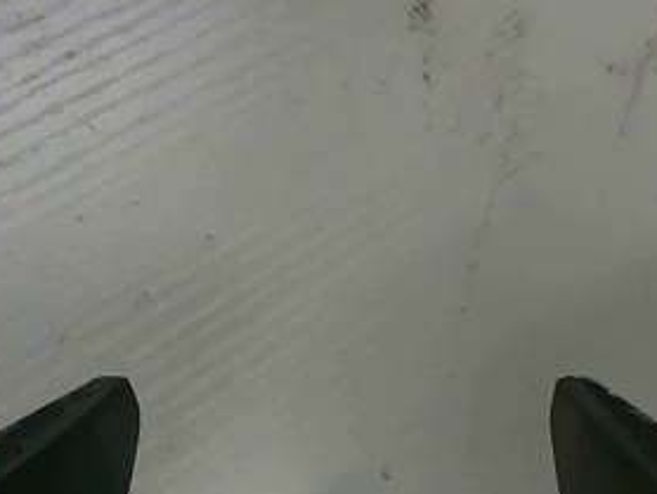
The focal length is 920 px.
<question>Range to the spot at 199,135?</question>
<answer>Depth: 201 mm.</answer>
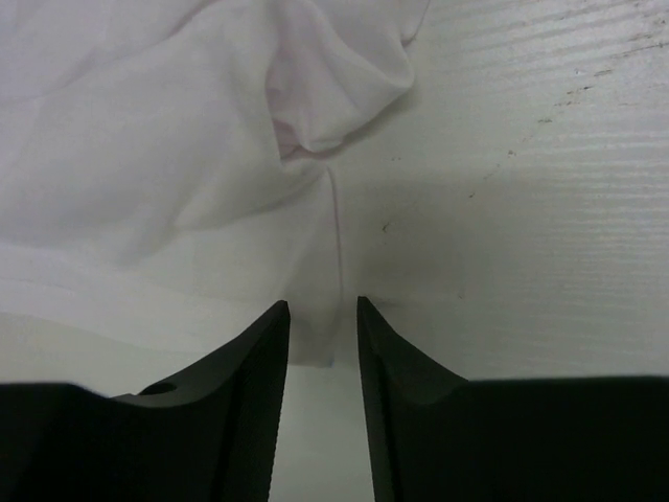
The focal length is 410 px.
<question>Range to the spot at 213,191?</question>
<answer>Depth: 157 mm.</answer>
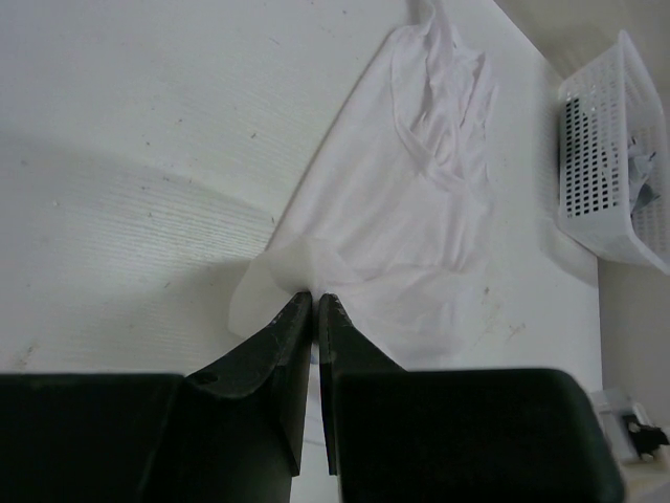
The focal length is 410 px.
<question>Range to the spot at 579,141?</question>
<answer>Depth: 638 mm.</answer>
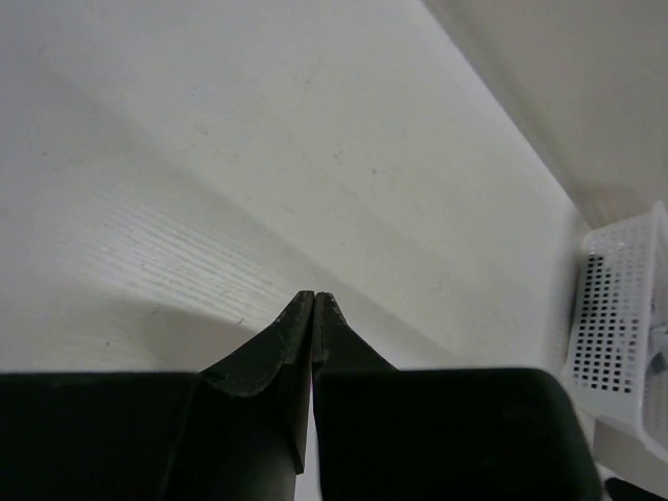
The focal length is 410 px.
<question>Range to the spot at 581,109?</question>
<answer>Depth: 516 mm.</answer>
